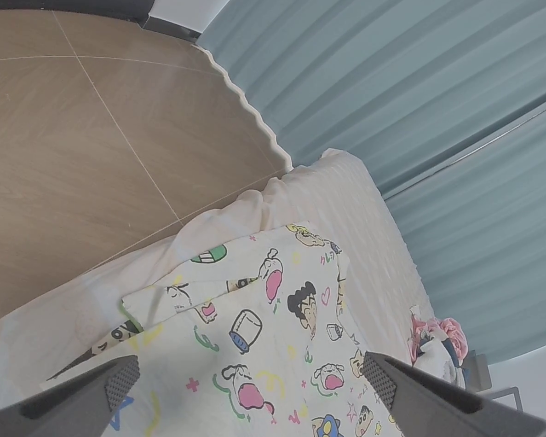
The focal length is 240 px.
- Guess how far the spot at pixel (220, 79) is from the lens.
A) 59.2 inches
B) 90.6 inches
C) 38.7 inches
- A)
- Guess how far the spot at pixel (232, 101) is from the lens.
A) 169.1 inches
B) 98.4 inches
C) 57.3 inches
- C)
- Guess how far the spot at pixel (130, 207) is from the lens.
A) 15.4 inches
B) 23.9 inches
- B)
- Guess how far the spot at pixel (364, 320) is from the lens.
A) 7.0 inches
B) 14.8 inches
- B)
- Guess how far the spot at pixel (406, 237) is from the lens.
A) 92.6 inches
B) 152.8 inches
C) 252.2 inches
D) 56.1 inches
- D)
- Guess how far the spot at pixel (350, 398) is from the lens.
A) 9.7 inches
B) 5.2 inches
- A)
